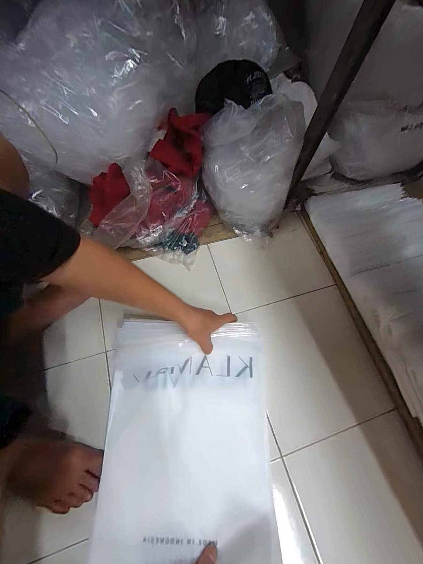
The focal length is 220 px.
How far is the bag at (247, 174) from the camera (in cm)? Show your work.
Opposite edges: (264, 97), (264, 237)
True size ≈ 32.8 cm
Size in the image = 237 − 97 = 140 px
Depth = focal length × true size / size in the image = 220 × 32.8 / 140 = 51.5 cm
